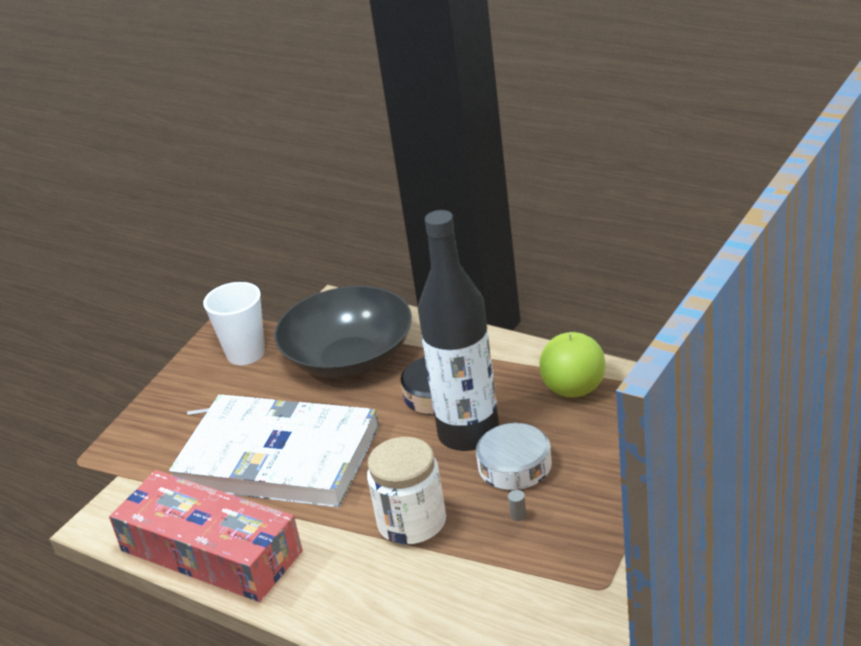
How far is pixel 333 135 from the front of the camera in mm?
4311

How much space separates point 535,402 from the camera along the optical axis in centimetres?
160.6

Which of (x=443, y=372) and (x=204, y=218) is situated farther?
(x=204, y=218)

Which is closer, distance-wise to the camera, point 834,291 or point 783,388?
point 783,388

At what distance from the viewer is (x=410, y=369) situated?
1636 mm

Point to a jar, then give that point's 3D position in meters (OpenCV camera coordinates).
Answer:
(406, 490), at (-0.025, 0.178, 1.384)

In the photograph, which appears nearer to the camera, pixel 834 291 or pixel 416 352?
pixel 834 291

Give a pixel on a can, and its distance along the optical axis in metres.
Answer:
(514,457), 1.476 metres

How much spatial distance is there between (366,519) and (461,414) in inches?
6.44

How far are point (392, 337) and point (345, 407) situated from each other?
16.8 cm

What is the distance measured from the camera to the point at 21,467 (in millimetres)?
3079

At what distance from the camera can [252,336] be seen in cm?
172.5

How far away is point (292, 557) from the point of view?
1.430 m

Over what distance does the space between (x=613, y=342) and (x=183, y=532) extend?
6.311 ft

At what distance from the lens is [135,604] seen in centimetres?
266.5

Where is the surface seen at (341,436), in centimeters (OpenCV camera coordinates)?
(-10.7, 13.6, 155.5)

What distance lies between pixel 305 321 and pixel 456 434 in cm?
33.1

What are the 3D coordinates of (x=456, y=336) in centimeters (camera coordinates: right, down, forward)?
(2.8, 1.4, 145.1)

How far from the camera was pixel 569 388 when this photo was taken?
61.77 inches
